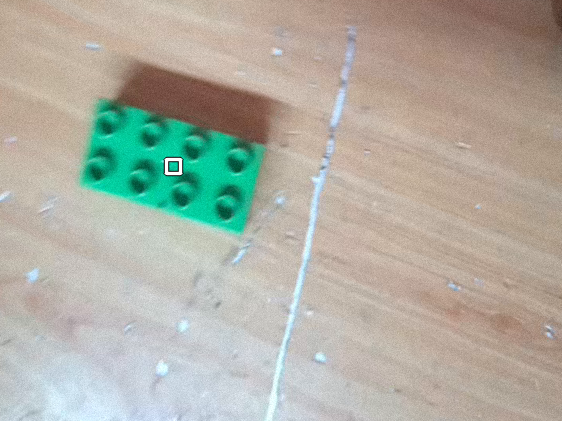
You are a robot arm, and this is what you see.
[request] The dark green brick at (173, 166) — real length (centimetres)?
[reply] Looks like 6 centimeters.
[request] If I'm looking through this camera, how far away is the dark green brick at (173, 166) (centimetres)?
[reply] About 19 centimeters from the camera.
